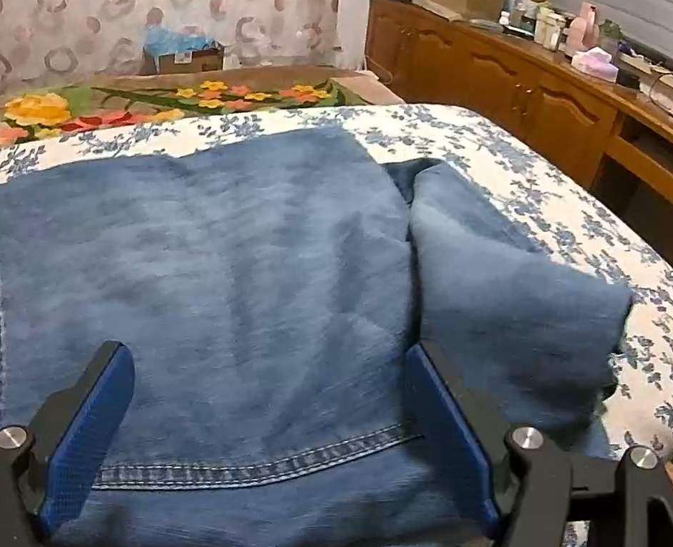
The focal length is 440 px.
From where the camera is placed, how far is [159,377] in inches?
6.48

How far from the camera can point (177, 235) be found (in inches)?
8.62

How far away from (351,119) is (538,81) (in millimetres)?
1175

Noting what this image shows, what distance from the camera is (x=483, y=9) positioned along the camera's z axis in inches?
60.01

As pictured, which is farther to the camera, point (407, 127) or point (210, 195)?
point (407, 127)

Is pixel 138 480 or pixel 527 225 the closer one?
pixel 138 480

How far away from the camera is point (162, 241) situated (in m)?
0.215

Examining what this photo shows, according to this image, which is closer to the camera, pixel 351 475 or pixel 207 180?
pixel 351 475

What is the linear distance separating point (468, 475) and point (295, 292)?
0.452 ft

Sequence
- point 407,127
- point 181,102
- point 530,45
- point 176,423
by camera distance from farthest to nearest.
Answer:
point 530,45 → point 181,102 → point 407,127 → point 176,423

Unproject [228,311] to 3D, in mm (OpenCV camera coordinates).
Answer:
(-48, 17, 193)

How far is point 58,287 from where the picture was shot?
0.624 ft

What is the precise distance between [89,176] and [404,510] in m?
0.233

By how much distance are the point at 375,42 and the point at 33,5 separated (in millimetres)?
1672

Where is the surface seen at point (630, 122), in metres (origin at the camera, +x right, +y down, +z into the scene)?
(0.905, -0.417, 1.061)

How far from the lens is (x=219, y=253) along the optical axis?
216 millimetres

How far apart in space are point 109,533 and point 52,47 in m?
2.049

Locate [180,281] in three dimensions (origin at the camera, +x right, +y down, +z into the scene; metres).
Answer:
(-0.074, 0.004, 0.202)

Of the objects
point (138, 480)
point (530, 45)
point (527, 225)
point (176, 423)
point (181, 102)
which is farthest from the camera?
point (530, 45)

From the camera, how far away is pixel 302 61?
202.4cm

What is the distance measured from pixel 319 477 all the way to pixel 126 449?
0.231 feet

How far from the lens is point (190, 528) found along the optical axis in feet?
0.397

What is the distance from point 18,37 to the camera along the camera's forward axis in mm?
1335
